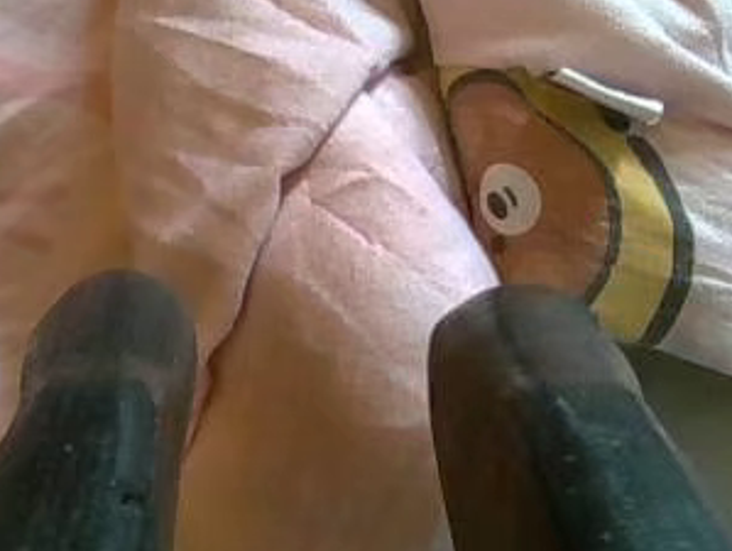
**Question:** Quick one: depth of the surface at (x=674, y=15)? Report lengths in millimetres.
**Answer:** Looks like 206 millimetres.

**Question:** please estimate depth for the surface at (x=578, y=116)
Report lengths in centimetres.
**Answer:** Depth: 20.1 centimetres.

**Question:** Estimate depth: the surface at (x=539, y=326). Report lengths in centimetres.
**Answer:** It's about 9.4 centimetres away.

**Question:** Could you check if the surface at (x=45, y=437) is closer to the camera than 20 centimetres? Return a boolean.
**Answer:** true

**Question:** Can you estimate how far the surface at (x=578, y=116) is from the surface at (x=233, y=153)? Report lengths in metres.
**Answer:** Somewhere around 0.069 metres.

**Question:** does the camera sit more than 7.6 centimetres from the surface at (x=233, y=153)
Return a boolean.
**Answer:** true

